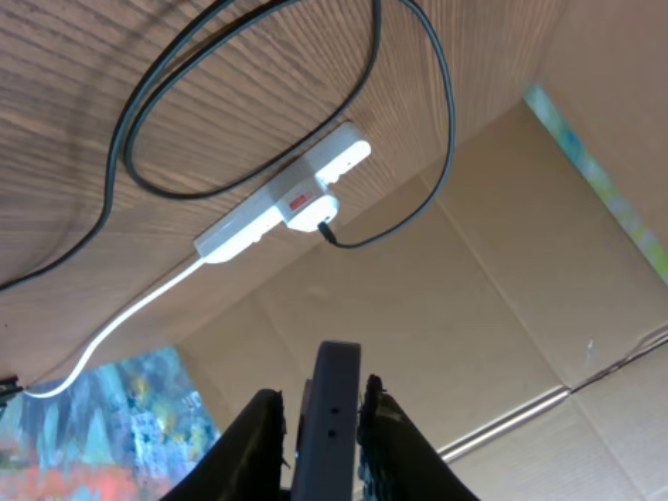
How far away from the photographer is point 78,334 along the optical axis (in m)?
0.529

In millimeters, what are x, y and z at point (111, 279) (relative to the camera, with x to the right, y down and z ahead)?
(-217, 28, 444)

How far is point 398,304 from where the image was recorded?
808 mm

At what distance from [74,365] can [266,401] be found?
0.674 m

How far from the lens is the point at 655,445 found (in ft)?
2.300

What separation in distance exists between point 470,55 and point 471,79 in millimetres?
64

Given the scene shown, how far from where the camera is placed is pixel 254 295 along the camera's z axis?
2.888ft

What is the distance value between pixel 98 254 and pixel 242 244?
0.152 m

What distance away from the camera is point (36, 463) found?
1041mm

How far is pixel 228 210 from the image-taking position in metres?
0.458

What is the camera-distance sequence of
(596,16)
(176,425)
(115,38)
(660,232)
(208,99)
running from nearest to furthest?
(115,38), (208,99), (596,16), (660,232), (176,425)

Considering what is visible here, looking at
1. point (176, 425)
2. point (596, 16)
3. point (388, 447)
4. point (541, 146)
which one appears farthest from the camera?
point (176, 425)

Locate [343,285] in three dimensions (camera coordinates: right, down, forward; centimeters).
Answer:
(1.6, 6.2, 83.4)

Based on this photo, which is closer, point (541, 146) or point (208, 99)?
point (208, 99)

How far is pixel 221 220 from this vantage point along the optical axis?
467 millimetres

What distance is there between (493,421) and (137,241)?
63.7 centimetres

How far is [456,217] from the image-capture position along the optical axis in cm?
78.6

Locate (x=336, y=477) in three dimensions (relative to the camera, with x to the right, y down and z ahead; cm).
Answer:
(0.0, 3.4, 6.9)

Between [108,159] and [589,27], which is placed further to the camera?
[589,27]

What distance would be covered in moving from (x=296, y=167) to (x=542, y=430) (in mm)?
607

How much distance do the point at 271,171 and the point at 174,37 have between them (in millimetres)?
216

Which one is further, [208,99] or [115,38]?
[208,99]

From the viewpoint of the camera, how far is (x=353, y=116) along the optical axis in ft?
1.420
